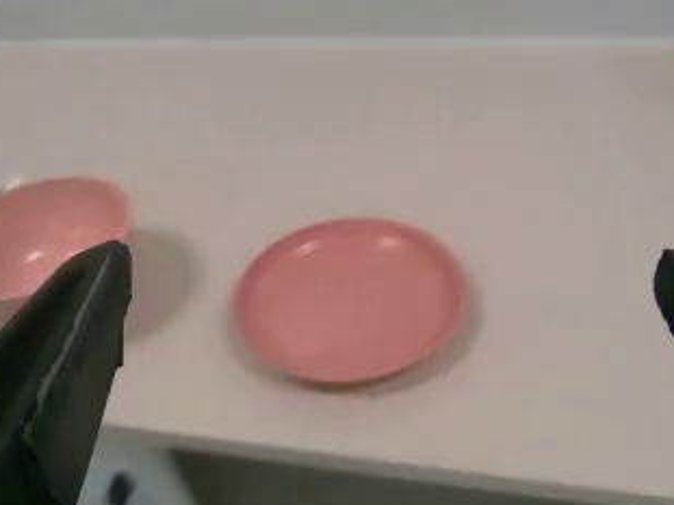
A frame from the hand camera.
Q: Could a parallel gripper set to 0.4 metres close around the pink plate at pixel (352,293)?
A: yep
